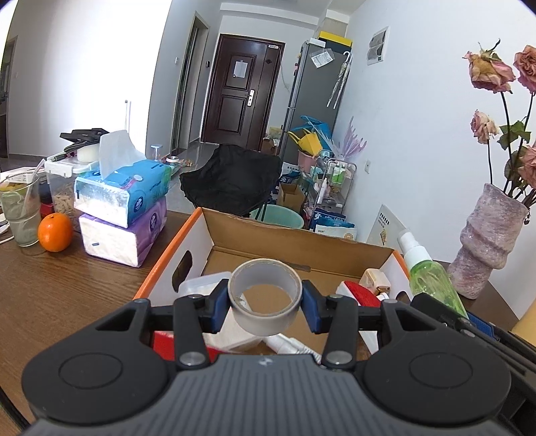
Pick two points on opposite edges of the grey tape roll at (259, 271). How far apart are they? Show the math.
Physical size ≈ 4.6 cm
Edge pixels: (265, 258), (265, 336)
Size in pixels = 336 − 258 = 78 px
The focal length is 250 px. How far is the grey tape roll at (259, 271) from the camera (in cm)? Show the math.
Distance = focal length × physical size ÷ size in pixels = 250 × 4.6 ÷ 78 = 14.7 cm
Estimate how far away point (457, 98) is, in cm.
74.6
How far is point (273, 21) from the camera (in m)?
3.259
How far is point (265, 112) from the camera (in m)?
4.076
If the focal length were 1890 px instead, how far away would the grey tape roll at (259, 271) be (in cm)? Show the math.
Distance = focal length × physical size ÷ size in pixels = 1890 × 4.6 ÷ 78 = 111.5 cm
